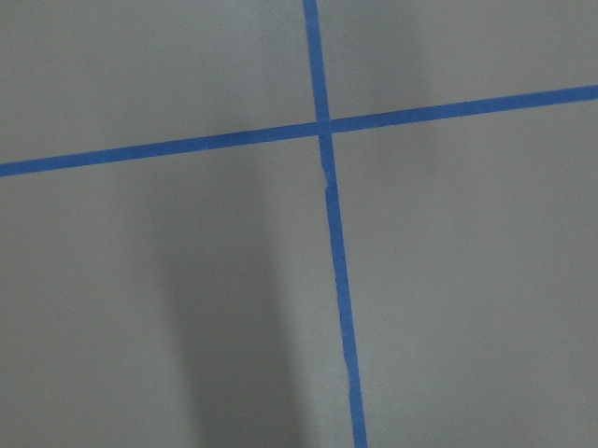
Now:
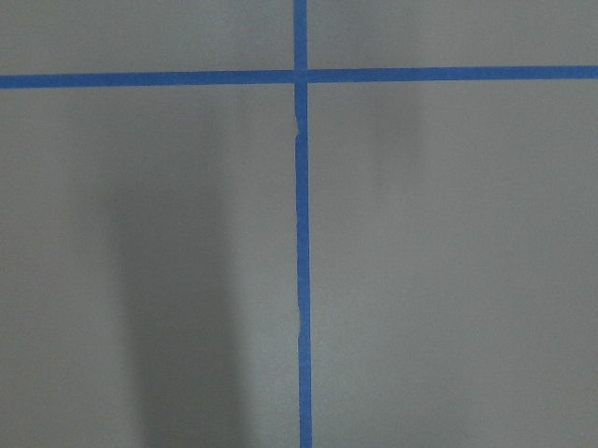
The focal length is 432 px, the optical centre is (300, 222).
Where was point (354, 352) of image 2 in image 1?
[407, 402]
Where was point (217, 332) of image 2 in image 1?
[264, 392]
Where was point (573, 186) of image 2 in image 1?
out of view
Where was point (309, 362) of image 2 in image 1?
[362, 416]
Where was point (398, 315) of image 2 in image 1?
[450, 361]
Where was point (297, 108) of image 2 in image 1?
[323, 160]
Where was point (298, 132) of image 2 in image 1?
[327, 183]
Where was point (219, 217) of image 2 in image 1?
[255, 276]
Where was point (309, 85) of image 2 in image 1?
[333, 135]
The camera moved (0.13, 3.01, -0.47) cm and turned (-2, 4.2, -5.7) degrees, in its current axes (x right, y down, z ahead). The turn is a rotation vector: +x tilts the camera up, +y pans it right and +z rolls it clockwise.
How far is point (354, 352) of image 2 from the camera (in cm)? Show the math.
Same point in image 1: (407, 402)
Lens distortion: small
With the camera's turn undone = (407, 402) rotated by (2, -4.2, 5.7) degrees = (356, 390)
Disparity in y = 390 - 352 = 38 px
Pixels from centre = 390 - 222 = 168 px
Depth = (focal length * move down - pixels from centre * move ahead) / disparity = (432 * 3.01 - 168 * (-0.47)) / 38 = (1300.32 - (-78.96)) / 38 = 1379.28 / 38 = 36.3 cm
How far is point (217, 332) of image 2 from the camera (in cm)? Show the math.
Same point in image 1: (264, 392)
Lens distortion: small
With the camera's turn undone = (264, 392) rotated by (2, -4.2, 5.7) degrees = (217, 371)
Disparity in y = 371 - 332 = 39 px
Pixels from centre = 371 - 222 = 149 px
Depth = (focal length * move down - pixels from centre * move ahead) / disparity = (432 * 3.01 - 149 * (-0.47)) / 39 = (1300.32 - (-70.03)) / 39 = 1370.35 / 39 = 35.1 cm
